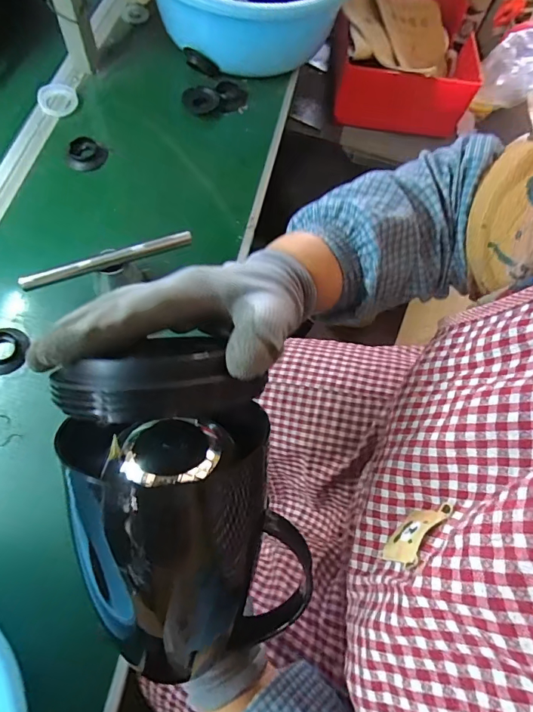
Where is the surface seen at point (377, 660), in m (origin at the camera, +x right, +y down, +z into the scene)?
(0.059, 0.162, 0.230)

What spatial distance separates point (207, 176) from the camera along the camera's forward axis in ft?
2.23

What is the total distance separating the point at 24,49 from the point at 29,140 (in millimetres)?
272

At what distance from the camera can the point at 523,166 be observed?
282 mm

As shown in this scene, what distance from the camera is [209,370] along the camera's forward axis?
21.7 centimetres

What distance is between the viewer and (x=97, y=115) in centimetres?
67.4

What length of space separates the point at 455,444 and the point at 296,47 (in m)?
0.72

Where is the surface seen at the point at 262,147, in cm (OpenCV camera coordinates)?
(-0.7, -34.3, 70.9)

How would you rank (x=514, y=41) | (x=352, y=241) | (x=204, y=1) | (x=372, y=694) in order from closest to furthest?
1. (x=372, y=694)
2. (x=352, y=241)
3. (x=204, y=1)
4. (x=514, y=41)

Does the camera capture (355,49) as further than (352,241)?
Yes

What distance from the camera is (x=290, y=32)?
2.186ft

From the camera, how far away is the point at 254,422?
0.31 meters

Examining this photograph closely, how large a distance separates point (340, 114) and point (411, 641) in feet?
2.97

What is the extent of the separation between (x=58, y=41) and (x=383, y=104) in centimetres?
58.8

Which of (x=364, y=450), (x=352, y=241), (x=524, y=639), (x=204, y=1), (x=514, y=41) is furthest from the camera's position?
(x=514, y=41)

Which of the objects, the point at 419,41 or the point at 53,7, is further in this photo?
the point at 419,41

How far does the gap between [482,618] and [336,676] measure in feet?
0.84

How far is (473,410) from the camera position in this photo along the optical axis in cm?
24.6

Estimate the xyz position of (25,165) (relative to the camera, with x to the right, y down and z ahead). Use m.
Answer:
(-0.359, -0.283, 0.642)

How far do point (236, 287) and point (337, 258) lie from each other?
0.299ft

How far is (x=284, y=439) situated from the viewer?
0.50 metres

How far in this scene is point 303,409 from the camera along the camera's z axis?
487mm

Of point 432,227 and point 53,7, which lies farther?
point 53,7
